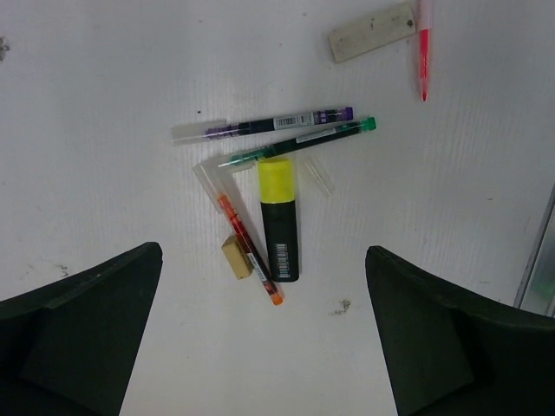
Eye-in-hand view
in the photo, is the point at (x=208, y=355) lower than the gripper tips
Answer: yes
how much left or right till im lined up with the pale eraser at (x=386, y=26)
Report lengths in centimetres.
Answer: right by 7.7 centimetres
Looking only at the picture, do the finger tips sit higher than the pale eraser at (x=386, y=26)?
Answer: no
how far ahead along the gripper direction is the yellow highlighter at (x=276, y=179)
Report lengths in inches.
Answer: 4.0 inches
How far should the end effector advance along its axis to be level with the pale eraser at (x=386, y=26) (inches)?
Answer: 5.9 inches
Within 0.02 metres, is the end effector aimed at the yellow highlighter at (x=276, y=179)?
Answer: no
